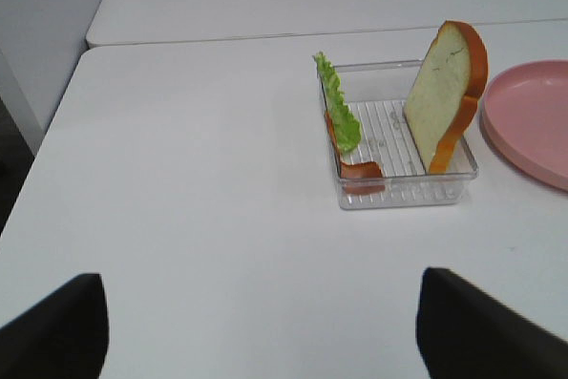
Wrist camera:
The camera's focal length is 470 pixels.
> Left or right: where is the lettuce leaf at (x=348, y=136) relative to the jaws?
Right
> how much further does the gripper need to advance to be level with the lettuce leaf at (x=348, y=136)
0.405 m
